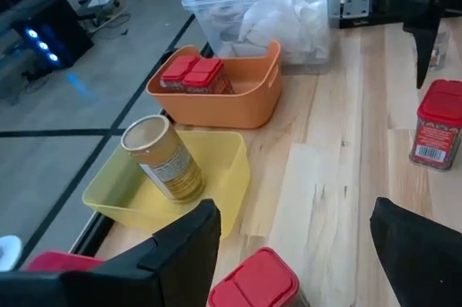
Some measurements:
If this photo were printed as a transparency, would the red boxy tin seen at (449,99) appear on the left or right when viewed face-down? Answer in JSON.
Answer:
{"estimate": "left"}
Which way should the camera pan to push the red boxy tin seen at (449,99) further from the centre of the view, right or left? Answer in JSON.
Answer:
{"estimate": "left"}
